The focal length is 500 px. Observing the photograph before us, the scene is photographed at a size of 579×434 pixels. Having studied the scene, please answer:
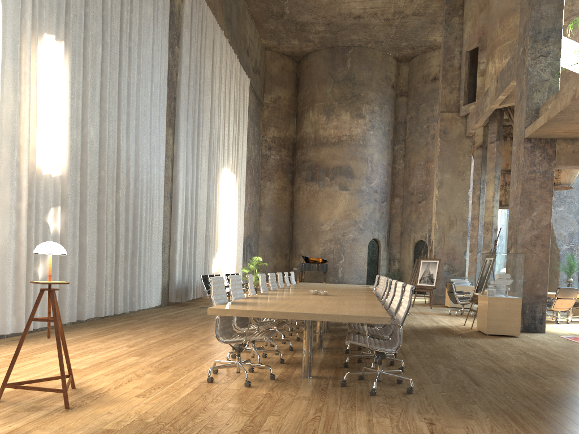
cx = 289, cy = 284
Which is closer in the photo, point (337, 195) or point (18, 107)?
point (18, 107)

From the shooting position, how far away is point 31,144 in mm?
7017

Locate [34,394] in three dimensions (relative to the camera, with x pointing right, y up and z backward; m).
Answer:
(-2.14, -0.93, -4.17)

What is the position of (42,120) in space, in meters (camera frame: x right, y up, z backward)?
(-3.58, 2.38, -7.21)

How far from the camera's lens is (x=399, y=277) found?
24.3 metres

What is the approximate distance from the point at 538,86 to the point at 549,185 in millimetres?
1954

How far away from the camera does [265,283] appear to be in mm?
7788

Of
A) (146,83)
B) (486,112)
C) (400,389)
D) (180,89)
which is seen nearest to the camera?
(400,389)

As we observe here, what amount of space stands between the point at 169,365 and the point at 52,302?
6.02ft

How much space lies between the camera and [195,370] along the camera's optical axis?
17.4ft

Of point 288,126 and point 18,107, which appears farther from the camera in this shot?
point 288,126

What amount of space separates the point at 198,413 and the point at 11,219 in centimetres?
457

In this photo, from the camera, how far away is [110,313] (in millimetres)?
9527

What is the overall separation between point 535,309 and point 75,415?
29.6 feet

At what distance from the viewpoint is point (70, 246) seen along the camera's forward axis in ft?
26.6

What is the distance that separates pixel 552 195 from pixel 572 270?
6618 mm

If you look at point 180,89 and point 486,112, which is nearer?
point 180,89

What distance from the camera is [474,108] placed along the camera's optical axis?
15513 mm

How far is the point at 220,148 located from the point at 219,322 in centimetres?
1290

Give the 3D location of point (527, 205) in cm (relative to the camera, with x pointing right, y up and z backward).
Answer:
(473, 155, -987)

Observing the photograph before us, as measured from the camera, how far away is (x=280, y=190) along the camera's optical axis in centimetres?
2493

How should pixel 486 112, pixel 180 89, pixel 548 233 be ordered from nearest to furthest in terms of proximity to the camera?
1. pixel 548 233
2. pixel 180 89
3. pixel 486 112

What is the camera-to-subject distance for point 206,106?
14.8 m
